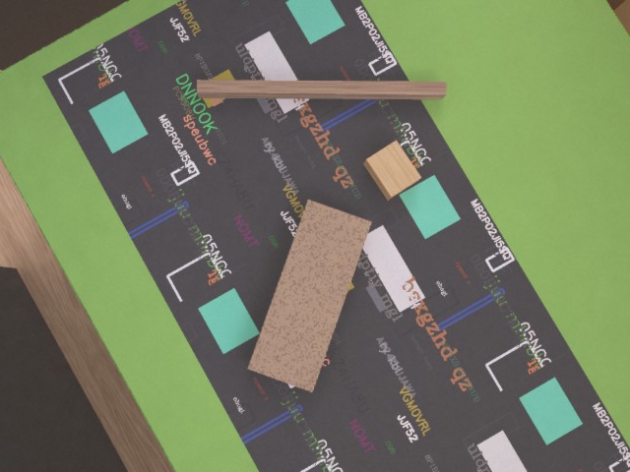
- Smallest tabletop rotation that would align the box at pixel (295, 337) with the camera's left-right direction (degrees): 71
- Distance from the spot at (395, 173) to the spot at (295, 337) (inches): 7
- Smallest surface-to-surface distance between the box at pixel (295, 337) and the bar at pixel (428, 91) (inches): 4
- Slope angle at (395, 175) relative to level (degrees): 0
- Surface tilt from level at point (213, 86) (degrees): 0
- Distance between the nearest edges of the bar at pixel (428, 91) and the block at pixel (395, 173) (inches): 2
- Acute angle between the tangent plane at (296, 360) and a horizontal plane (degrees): 0
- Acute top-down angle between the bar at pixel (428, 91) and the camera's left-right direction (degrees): 0
